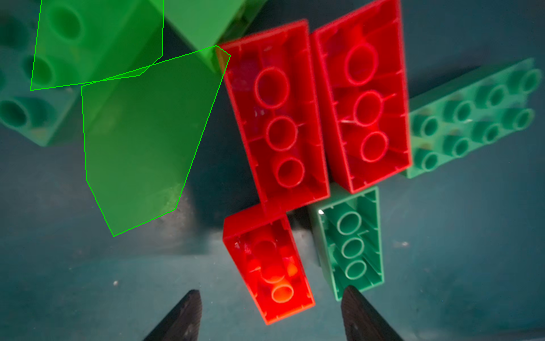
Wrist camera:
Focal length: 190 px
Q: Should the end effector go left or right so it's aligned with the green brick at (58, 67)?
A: left
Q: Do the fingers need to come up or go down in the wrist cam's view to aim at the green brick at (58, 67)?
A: up
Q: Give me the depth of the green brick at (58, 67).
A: 2.4 inches
